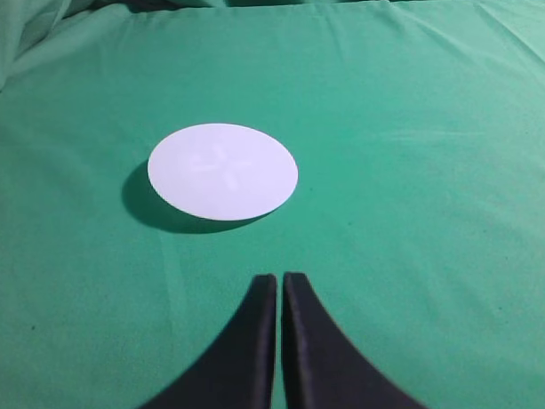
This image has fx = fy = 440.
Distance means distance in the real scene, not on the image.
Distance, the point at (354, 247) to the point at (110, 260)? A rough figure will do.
It comes to 16 cm.
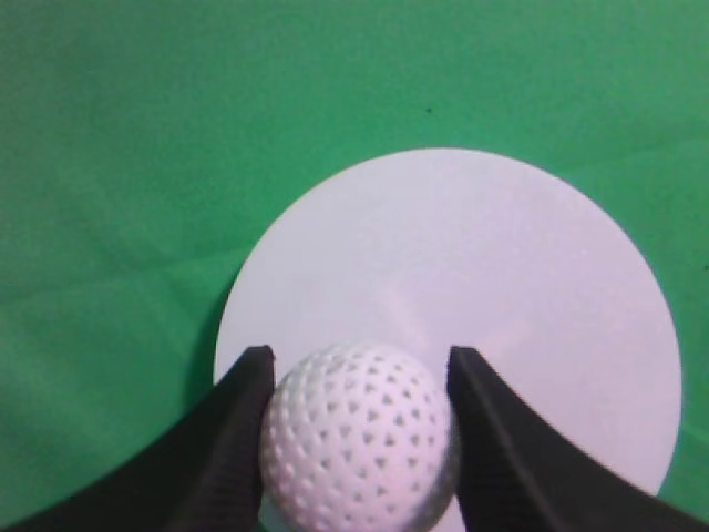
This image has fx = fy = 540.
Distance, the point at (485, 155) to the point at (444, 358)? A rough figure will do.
It comes to 6 cm.
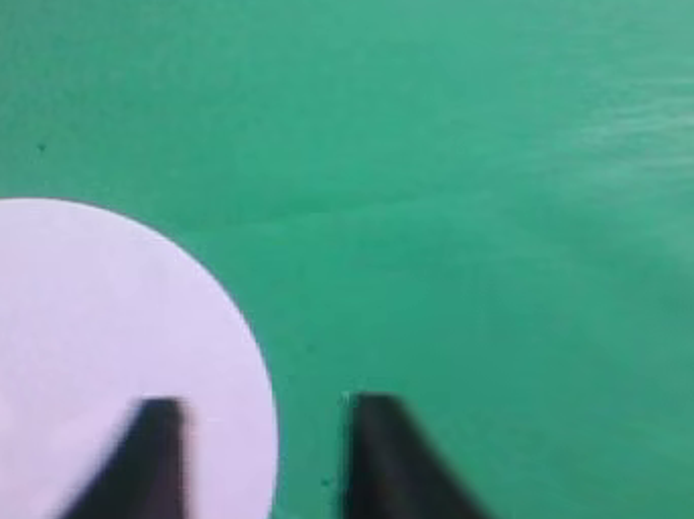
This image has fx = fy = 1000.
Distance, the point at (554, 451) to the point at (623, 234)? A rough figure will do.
It comes to 6 cm.
